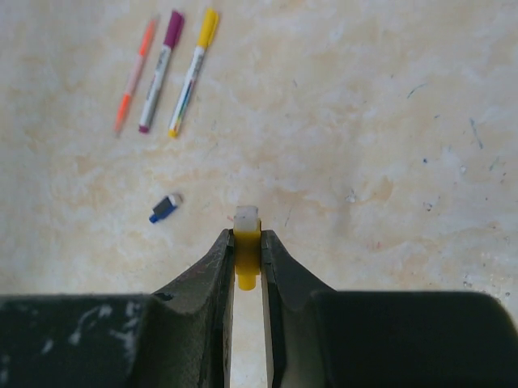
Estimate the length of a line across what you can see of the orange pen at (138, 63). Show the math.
True size ≈ 14.5 cm
Edge pixels: (115, 131), (154, 17)
Size in the image = sqrt((154 - 115)^2 + (131 - 17)^2) = 120 px
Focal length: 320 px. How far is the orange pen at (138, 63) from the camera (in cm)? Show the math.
Distance from the camera = focal length * true size / size in the image = 320 * 14.5 / 120 = 38.7 cm
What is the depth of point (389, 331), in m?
0.032
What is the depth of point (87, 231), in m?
0.378
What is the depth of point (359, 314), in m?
0.033
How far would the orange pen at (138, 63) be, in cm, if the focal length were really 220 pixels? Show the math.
Distance from the camera = focal length * true size / size in the image = 220 * 14.5 / 120 = 26.6 cm
